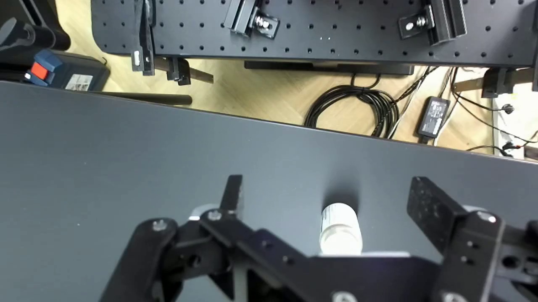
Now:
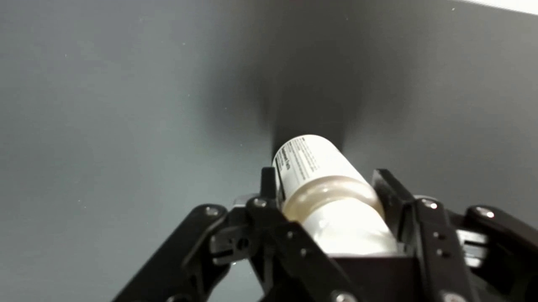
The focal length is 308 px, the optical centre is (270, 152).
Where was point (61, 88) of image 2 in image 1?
[226, 176]
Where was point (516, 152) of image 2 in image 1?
hidden
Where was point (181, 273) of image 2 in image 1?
on the gripper
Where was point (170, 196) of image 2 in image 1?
[266, 227]
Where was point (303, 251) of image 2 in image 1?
on the gripper
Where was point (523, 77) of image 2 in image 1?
[450, 180]
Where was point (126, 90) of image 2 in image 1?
[252, 178]
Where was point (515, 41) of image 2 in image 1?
[442, 162]
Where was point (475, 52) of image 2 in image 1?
[420, 167]
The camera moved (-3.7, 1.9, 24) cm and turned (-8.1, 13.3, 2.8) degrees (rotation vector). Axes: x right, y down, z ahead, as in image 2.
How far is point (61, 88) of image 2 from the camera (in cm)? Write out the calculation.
In image 1: (226, 176)
Lens distortion: small
Without the rotation = (226, 176) rotated by (8.1, -13.3, -2.8) degrees = (149, 136)
Parallax in x = 149 - 61 = 88 px
Pixels from centre = 149 - 270 = -121 px
Depth = (focal length · move right - pixels from centre · move ahead) / parallax = (308 · (-3.7) - (-121) · 24) / 88 = (-1139.6 - (-2904)) / 88 = 1764.4 / 88 = 20.1 cm
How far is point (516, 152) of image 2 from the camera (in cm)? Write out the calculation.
In image 1: hidden, so can't triangulate
Estimated depth ≈ 23.3 cm
